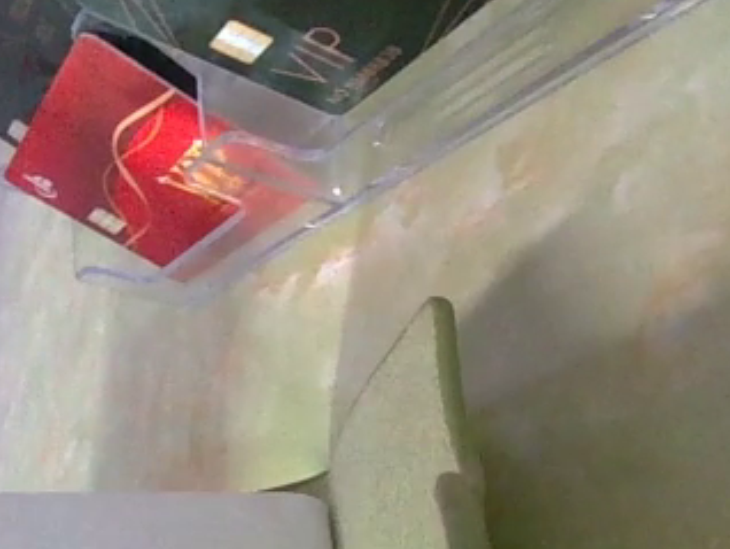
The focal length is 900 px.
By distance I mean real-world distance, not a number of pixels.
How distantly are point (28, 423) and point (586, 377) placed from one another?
39.4 cm

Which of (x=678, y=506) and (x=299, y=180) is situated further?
(x=299, y=180)

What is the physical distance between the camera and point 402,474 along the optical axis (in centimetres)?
12.1

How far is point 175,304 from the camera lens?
27.7 centimetres

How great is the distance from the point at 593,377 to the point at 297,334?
0.09 m

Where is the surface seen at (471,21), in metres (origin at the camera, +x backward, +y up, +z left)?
(-0.149, 0.042, -0.018)

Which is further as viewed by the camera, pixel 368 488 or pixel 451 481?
pixel 368 488

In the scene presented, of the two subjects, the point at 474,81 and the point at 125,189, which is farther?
the point at 125,189

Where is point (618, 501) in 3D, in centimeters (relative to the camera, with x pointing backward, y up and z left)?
(-11.2, -2.9, -3.3)

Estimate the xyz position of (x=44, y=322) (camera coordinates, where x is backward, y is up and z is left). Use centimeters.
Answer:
(-44.7, -2.4, 15.3)

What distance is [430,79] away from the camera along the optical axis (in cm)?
15.9

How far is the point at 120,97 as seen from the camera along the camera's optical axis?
0.19 meters

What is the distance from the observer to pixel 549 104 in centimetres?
13.2

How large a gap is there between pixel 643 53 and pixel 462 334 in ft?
0.17

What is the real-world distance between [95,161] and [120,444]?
5.08 inches

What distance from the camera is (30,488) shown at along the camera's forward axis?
44.0 cm

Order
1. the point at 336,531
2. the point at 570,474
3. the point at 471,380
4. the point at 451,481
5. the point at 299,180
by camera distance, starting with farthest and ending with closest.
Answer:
the point at 299,180 > the point at 336,531 > the point at 471,380 > the point at 570,474 > the point at 451,481

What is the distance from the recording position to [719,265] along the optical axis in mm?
102

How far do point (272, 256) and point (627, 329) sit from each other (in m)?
0.12

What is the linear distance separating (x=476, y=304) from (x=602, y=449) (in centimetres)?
3.6

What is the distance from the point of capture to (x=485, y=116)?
0.15 meters

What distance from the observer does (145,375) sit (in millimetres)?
296

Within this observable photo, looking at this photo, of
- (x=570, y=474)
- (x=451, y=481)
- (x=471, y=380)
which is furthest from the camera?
(x=471, y=380)
